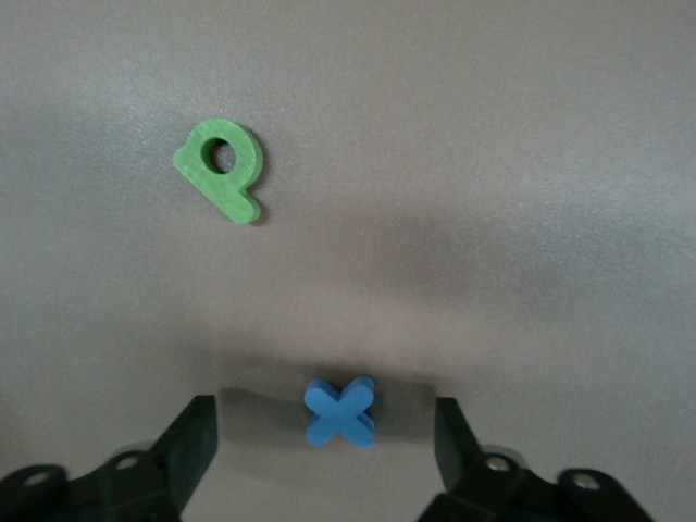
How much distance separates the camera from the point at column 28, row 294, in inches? 6.0 in
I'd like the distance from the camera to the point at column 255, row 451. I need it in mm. 159 mm
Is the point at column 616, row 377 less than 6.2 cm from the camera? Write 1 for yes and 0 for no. 0
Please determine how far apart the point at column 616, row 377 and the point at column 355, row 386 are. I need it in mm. 93 mm
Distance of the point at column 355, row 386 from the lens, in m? 0.147 m
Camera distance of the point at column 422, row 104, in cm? 13.6 cm
